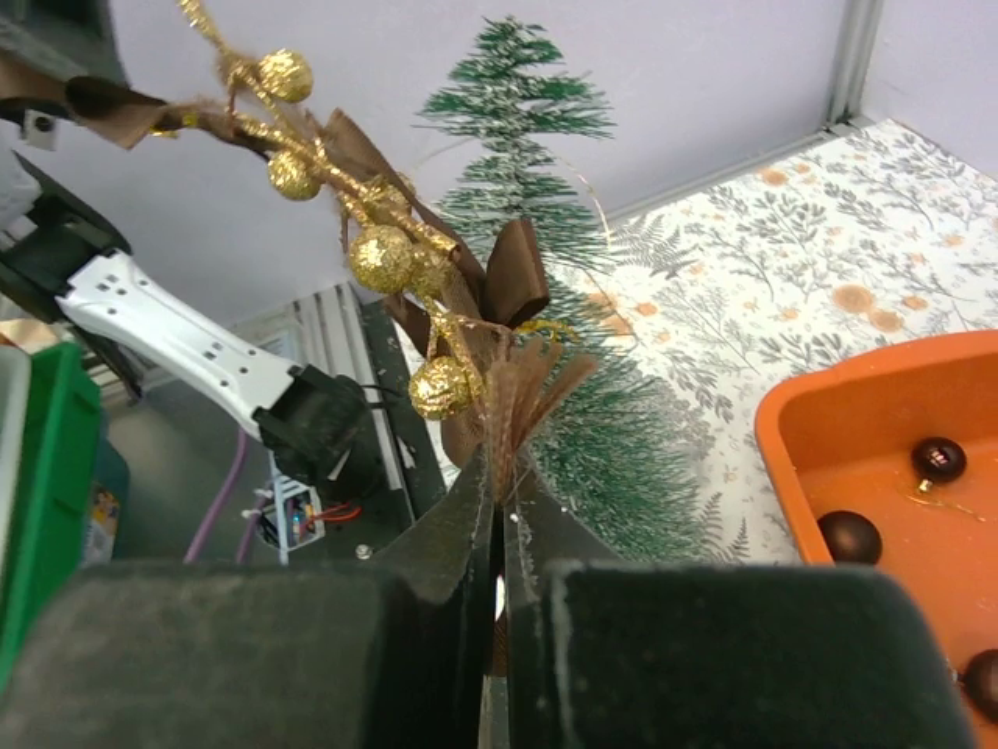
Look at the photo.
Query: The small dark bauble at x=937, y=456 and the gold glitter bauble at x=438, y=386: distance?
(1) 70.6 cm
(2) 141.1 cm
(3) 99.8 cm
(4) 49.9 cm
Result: 4
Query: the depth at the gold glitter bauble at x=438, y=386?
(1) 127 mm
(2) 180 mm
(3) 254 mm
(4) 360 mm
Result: 1
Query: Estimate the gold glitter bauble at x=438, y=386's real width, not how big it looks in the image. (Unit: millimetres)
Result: 13 mm
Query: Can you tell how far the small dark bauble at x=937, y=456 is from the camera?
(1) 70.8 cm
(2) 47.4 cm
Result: 2
